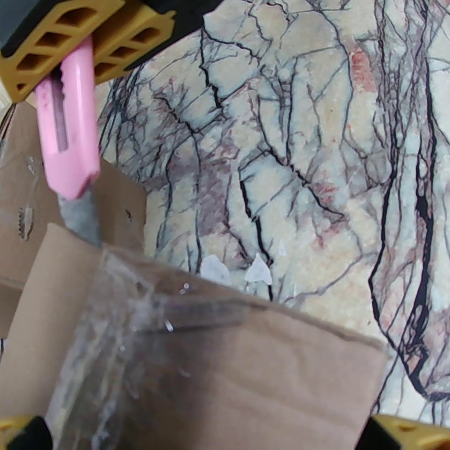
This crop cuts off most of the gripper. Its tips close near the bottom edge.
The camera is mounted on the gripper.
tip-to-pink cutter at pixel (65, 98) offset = 3.8cm left, 8.4cm up, 5.6cm forward.
